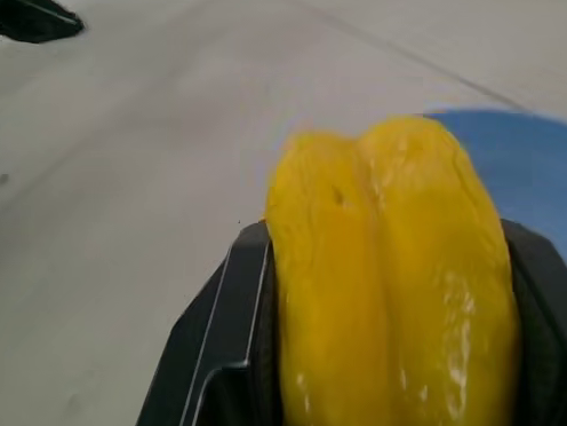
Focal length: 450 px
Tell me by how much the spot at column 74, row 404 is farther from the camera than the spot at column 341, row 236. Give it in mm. My estimate is 142 millimeters.
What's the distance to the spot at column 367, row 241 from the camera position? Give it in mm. I'd estimate 69 millimeters.
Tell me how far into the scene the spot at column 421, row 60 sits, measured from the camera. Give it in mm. It's about 320 millimeters away.
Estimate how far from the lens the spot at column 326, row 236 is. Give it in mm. I'd estimate 68 millimeters.
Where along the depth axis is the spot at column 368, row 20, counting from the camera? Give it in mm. Around 361 millimeters.
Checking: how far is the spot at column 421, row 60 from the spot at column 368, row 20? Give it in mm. Around 69 millimeters, point to point.
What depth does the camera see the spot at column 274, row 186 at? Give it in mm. Estimated at 81 millimeters.
